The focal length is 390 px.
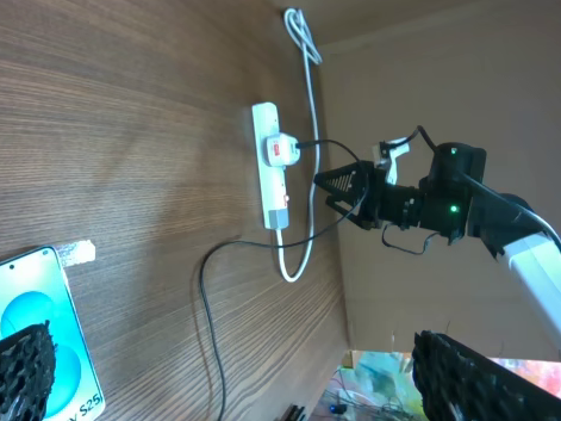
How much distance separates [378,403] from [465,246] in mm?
1895

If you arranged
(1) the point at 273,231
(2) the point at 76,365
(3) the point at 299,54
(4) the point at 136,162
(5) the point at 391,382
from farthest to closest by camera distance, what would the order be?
(5) the point at 391,382 > (3) the point at 299,54 > (1) the point at 273,231 > (4) the point at 136,162 > (2) the point at 76,365

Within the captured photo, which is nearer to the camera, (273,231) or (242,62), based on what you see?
(242,62)

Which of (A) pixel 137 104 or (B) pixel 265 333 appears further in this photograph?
(B) pixel 265 333

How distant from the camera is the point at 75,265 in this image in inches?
11.75

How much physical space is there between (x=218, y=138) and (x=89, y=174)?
22.4 cm

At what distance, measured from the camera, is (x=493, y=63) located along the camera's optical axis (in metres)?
0.858

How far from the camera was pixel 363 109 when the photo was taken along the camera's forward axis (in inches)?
38.16

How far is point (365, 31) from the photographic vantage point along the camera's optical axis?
36.50 inches

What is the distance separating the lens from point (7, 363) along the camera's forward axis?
0.232 ft

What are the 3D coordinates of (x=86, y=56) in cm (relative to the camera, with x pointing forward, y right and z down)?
(32.7, -17.3, -13.7)

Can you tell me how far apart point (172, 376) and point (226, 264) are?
0.528 feet

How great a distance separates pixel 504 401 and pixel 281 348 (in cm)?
60.5

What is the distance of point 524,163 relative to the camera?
0.858 metres

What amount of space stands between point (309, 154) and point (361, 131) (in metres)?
0.196

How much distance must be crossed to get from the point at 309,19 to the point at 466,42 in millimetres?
342

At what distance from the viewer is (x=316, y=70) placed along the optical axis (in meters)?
0.953

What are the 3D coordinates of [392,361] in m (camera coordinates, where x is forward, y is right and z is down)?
(2.431, 0.678, 0.928)

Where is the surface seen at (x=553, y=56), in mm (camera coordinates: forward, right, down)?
(821, 540, -306)

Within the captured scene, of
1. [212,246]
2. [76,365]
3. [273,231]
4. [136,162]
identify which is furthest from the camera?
[273,231]

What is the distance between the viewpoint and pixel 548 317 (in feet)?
1.562

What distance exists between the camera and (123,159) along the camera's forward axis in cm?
35.7

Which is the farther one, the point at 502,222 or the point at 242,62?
the point at 242,62
